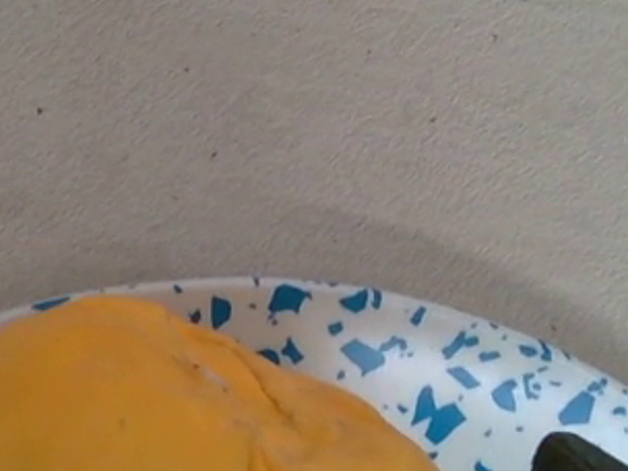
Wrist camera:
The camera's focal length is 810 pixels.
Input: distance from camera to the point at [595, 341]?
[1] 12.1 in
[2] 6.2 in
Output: [2] 6.2 in
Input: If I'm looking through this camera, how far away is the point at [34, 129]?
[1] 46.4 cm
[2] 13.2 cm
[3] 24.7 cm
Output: [2] 13.2 cm
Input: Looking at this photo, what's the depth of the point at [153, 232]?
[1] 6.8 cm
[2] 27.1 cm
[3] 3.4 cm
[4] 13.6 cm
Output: [4] 13.6 cm
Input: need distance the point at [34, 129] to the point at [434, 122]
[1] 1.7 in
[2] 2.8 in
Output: [2] 2.8 in
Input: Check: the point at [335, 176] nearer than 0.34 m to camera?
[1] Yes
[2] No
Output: [1] Yes
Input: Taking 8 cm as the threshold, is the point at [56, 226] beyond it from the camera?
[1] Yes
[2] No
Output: [1] Yes
